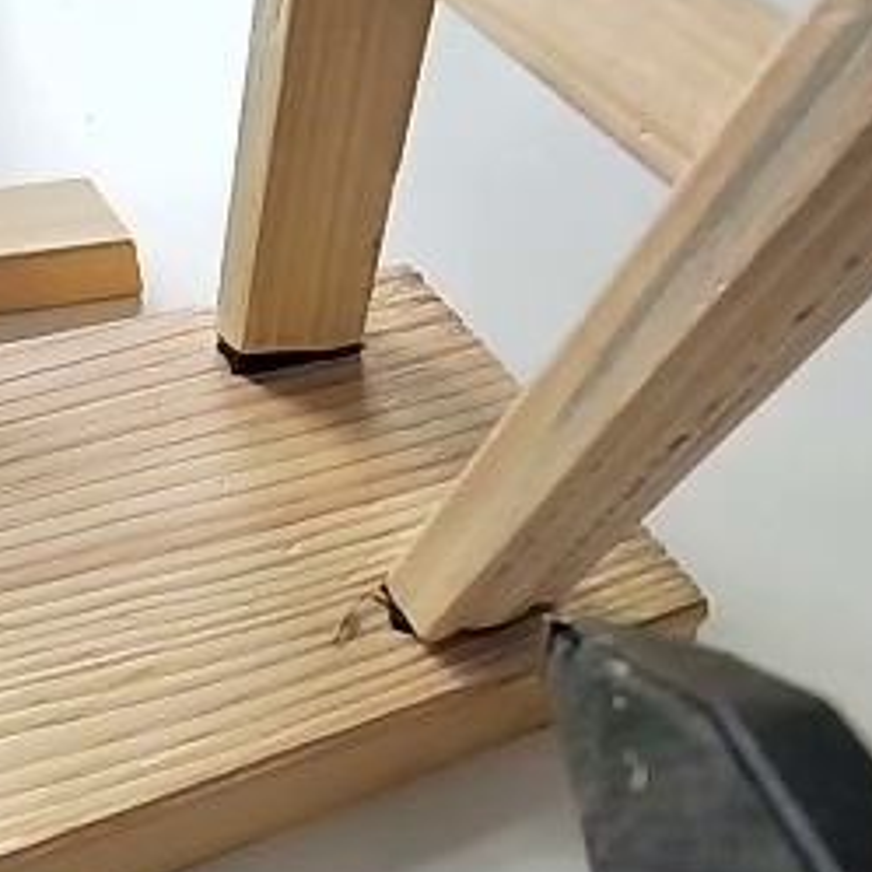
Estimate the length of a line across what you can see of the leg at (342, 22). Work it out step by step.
True size ≈ 3.5 cm
Edges: (258, 6), (426, 39)
Size in the image = √((426 - 258)² + (39 - 6)²) = 171 px
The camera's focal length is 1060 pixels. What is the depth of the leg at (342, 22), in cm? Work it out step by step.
Distance from the camera = focal length × true size / size in the image = 1060 × 3.5 / 171 = 21.7 cm
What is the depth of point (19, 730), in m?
0.20
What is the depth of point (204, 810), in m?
0.20
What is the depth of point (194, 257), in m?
0.33
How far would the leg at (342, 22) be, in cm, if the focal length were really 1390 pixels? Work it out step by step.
Distance from the camera = focal length × true size / size in the image = 1390 × 3.5 / 171 = 28.5 cm
